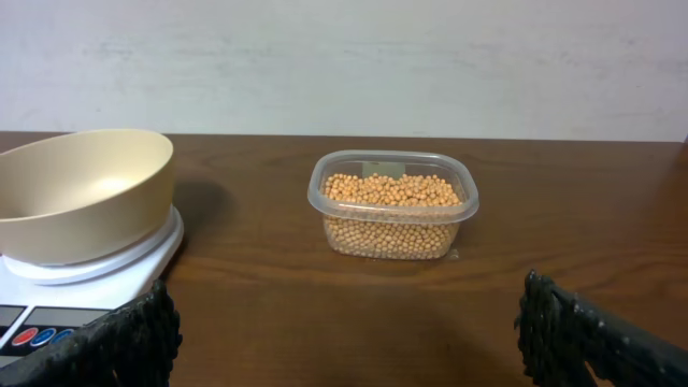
[request] If the left half of the photo were blacked out, could you still see the part of the scale @ (56,297)?
[reply] no
[request] Which side of the scale @ (56,297) would you tap to send it away from the middle of the picture, right or left?
[reply] right
